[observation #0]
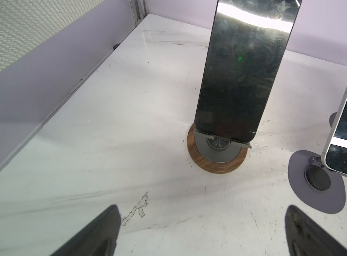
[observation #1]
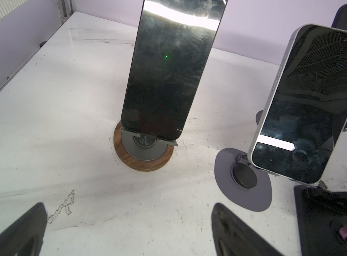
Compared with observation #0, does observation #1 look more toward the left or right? Right.
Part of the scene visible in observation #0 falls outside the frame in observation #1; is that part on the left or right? Left.
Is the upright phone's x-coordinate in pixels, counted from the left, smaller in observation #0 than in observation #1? No.
